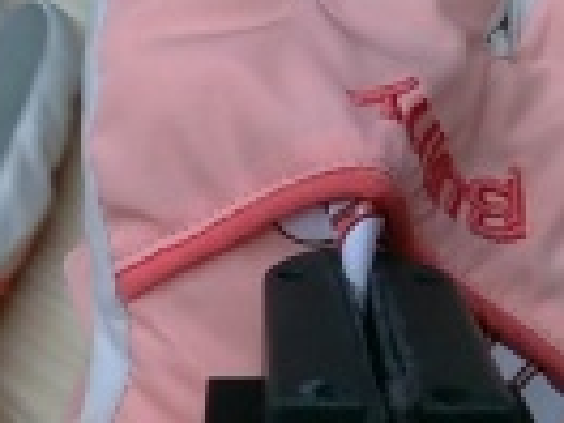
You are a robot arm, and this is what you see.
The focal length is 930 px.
Q: Would the pink glove at (467,108) be more than 40 mm from the camera in this shot?
A. Yes
B. No
A: A.
Q: What's the z-distance of the point at (463,113) from the camera?
A. 107 mm
B. 52 mm
A: A.
Q: What's the depth to the point at (79,6)?
A. 294 mm
B. 200 mm
A: A.
Q: How far are the point at (79,6) and the pink glove at (467,108) from each other?
A. 211 mm
B. 404 mm
A: A.
Q: How far away does the point at (292,220) sit from the point where this was shot?
A. 66 mm
B. 99 mm
A: B.
Q: how far is the point at (463,113) from the point at (531,314) in real life
A: 24 mm.
Q: How far back from the lens is the point at (356,211)?
A. 98 mm
B. 158 mm
A: A.
Q: Guess how far the point at (314,275) is from the lens.
A. 45 mm
B. 21 mm
C. 93 mm
D. 194 mm
A: C.
